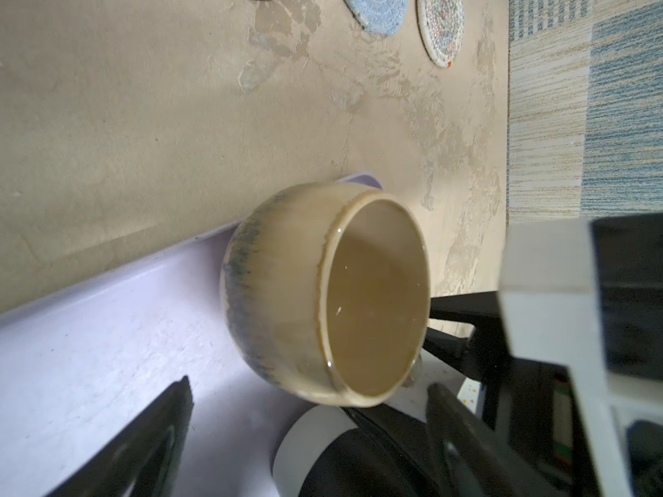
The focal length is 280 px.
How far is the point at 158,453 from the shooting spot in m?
0.075

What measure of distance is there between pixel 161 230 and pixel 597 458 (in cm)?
20.5

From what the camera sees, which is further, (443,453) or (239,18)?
(239,18)

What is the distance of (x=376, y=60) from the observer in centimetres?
25.0

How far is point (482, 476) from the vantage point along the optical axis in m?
0.071

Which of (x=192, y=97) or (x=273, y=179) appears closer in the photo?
(x=192, y=97)

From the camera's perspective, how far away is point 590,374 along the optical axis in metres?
0.081

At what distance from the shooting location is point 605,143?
504 mm

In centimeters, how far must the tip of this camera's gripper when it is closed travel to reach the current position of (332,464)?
11.5

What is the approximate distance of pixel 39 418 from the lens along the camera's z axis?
0.112 m

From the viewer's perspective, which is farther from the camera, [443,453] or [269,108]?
[269,108]

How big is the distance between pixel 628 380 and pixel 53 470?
21.2cm

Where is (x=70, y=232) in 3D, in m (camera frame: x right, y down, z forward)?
(-0.117, -0.006, 0.114)

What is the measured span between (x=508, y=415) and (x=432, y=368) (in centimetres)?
6.8

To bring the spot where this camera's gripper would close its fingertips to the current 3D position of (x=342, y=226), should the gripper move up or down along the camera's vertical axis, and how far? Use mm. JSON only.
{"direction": "up", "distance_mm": 56}

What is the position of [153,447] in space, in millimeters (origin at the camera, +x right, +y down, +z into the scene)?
(-47, 49, 70)

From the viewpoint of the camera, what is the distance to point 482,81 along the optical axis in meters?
0.429

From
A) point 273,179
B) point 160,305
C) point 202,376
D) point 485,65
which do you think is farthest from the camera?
point 485,65

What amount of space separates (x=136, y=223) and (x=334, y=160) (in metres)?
0.148

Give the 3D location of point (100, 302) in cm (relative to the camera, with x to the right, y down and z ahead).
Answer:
(-10.9, 2.4, 12.2)

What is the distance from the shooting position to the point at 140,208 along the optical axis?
0.433 feet

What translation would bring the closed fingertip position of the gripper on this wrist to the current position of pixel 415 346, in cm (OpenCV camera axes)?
(5.1, -0.2, 5.0)

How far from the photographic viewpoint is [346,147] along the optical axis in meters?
0.235

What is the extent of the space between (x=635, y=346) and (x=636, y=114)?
60.9cm

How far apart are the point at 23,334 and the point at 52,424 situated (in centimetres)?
4.1

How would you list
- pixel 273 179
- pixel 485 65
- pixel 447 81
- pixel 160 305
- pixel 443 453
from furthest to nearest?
pixel 485 65, pixel 447 81, pixel 273 179, pixel 160 305, pixel 443 453

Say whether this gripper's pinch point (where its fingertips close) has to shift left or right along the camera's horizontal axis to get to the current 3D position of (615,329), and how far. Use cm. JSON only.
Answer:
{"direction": "right", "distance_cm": 7.4}
